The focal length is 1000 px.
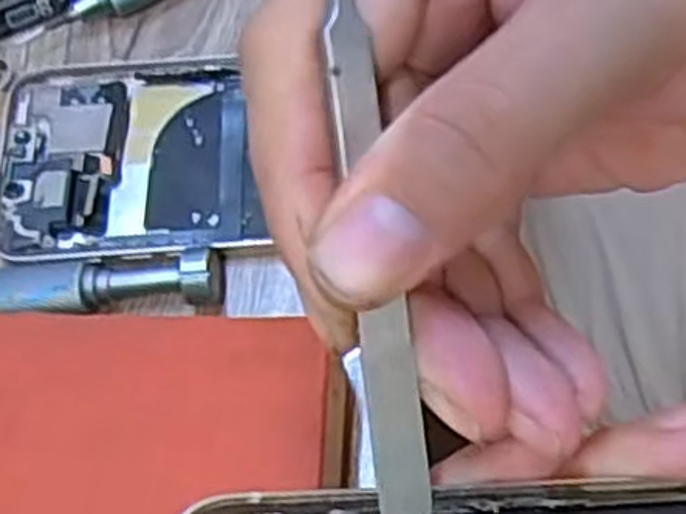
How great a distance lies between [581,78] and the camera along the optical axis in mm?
156

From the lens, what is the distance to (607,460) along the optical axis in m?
0.194

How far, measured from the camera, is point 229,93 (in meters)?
0.345

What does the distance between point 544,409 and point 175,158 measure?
196 mm

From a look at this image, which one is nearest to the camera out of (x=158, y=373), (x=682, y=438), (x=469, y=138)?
(x=469, y=138)

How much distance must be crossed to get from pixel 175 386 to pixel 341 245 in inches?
4.68

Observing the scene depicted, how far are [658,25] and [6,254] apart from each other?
0.229 m

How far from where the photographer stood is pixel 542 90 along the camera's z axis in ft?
0.509

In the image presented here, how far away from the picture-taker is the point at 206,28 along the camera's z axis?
0.361 metres

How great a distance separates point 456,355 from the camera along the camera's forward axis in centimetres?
17.0

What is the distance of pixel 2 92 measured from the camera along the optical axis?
355 millimetres

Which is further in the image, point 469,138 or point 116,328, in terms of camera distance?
point 116,328

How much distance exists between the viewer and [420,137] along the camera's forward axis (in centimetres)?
15.8

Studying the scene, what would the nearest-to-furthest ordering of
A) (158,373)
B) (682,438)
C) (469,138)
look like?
(469,138) → (682,438) → (158,373)

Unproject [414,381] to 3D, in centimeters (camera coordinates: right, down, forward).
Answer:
(1.2, 2.1, 17.1)

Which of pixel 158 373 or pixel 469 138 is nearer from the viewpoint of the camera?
pixel 469 138

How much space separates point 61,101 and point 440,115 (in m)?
0.219

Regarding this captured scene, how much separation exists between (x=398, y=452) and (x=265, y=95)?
0.210 feet

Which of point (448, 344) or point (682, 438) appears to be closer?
point (448, 344)

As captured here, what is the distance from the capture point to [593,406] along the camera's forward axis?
187 millimetres

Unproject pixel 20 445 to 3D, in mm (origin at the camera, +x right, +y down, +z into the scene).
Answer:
(-79, 47, 264)

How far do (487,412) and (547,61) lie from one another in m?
0.059

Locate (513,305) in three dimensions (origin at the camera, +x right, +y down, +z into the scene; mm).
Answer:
(33, 9, 193)
